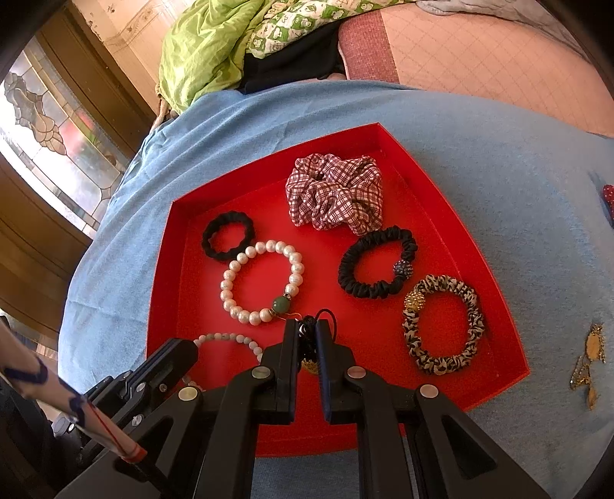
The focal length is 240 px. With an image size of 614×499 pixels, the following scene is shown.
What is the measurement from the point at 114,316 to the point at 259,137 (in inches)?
12.16

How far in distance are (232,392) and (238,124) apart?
1.267ft

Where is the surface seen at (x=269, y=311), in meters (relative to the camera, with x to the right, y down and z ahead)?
(-0.023, 0.031, 0.158)

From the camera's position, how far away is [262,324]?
0.537 ft

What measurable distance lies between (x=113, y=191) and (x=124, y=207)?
1.948 feet

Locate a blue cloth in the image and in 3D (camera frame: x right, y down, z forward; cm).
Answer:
(479, 161), at (18.2, -10.7, 17.5)

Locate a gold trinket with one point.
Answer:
(586, 362)

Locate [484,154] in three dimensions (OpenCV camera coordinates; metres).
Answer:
(0.196, -0.120, 0.178)

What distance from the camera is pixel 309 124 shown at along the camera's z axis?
0.940 ft

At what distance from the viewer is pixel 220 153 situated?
0.296 metres

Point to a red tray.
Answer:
[510, 361]

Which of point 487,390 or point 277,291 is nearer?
point 487,390

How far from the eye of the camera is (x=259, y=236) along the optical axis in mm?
205

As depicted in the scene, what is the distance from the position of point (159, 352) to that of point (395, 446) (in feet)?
0.467

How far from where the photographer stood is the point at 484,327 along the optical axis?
0.364 feet

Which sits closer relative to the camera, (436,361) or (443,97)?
(436,361)

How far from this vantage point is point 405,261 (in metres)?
0.143

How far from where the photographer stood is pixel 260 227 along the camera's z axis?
21.0 centimetres

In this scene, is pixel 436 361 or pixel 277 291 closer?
pixel 436 361

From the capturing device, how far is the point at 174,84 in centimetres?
37.7
